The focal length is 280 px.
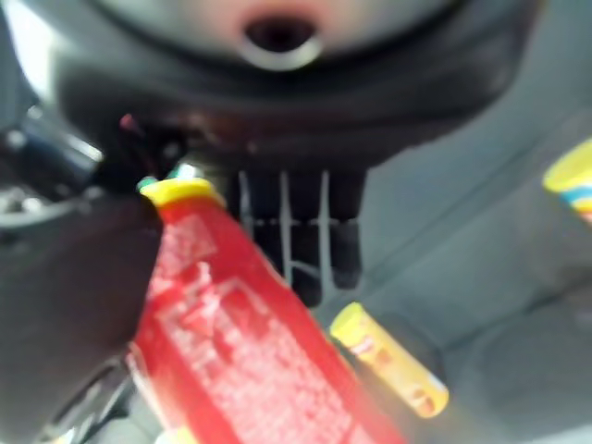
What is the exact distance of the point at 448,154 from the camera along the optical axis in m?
0.414

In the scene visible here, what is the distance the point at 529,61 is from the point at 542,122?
7.7cm

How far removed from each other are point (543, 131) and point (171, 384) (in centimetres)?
48.1

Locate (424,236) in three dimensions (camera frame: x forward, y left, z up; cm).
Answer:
(47.4, -21.9, -0.7)

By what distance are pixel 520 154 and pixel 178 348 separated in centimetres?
47.0

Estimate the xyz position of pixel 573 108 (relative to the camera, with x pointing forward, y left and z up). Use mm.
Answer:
(334, -339, 151)

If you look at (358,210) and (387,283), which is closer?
(358,210)

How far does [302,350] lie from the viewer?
0.264ft

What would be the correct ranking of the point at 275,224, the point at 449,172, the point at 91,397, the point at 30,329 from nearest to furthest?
the point at 30,329 < the point at 91,397 < the point at 275,224 < the point at 449,172

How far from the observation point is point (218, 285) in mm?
79

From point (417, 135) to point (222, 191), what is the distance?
0.070 meters

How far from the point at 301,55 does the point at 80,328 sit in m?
0.072

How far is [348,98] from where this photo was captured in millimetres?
54

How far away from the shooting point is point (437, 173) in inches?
16.90

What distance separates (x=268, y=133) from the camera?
6.2 centimetres

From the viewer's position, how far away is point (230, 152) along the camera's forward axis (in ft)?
0.234

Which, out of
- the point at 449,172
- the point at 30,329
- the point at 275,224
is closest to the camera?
the point at 30,329

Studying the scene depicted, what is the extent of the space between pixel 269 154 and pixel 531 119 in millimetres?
441

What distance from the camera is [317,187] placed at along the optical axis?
0.341ft

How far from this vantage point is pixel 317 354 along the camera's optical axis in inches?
3.26

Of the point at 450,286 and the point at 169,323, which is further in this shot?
the point at 450,286

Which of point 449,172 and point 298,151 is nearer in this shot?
point 298,151

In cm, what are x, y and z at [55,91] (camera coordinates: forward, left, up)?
(5.1, 4.5, 2.6)
